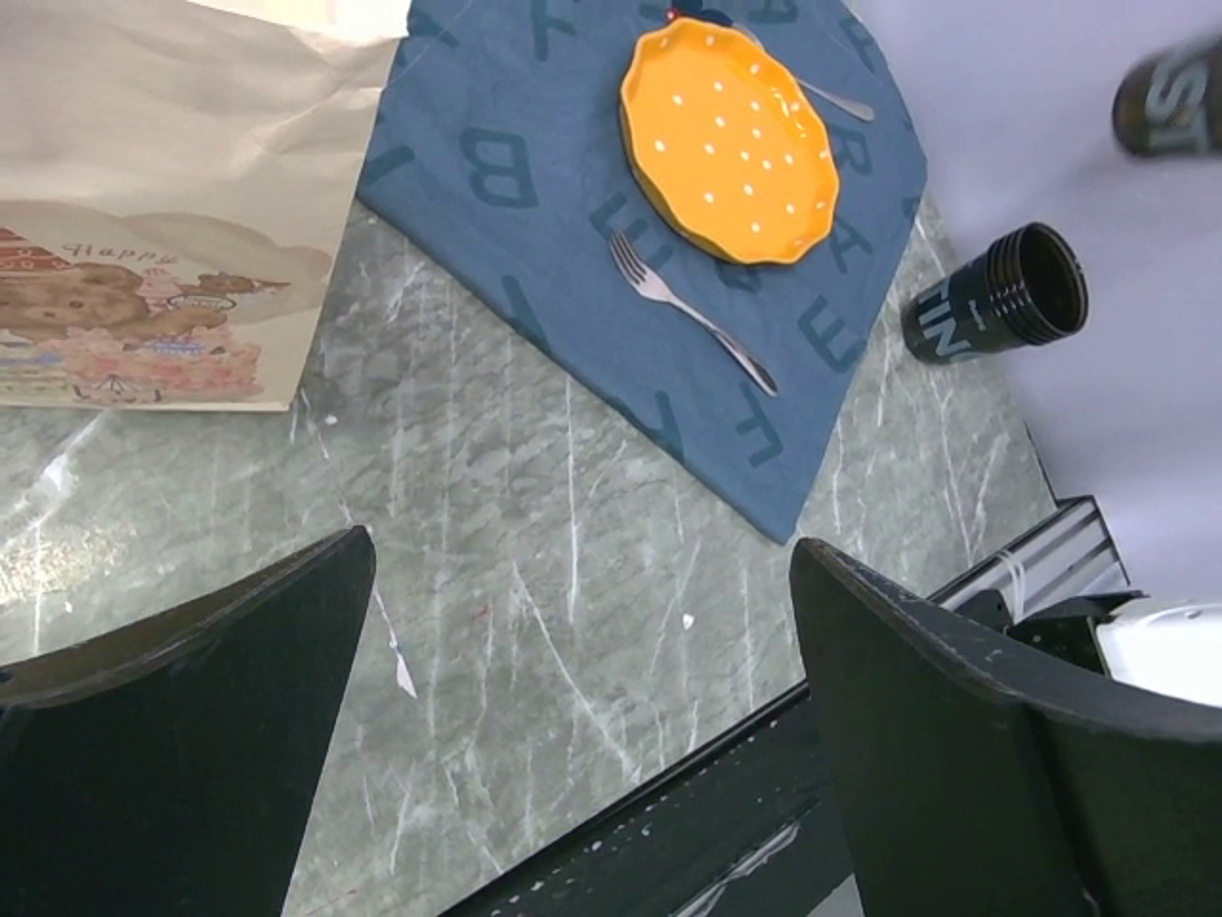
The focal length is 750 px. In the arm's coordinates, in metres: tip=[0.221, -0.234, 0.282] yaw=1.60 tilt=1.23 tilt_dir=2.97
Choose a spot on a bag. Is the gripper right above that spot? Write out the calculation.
Bag: at (184, 138)
Going straight down, the gripper lands at: (333, 629)
Offset right in the picture ~ -0.083 m
Offset up in the picture ~ 0.087 m
Picture right, in the arm's axes = (cos(yaw), sin(yaw)) = (cos(1.60), sin(1.60)) = (-0.029, 1.000)
Picture up, in the arm's axes = (-sin(yaw), cos(yaw)) = (-1.000, -0.029)
Move = offset right * picture right + offset up * picture up = -0.083 * (-0.029, 1.000) + 0.087 * (-1.000, -0.029) = (-0.085, -0.086) m
Target = tip + move = (0.221, -0.234) + (-0.085, -0.086) = (0.136, -0.320) m
Distance to move = sqrt((-0.085)**2 + (-0.086)**2) = 0.121 m
Lined up (within 0.02 m)? 0.121 >= 0.02, so no
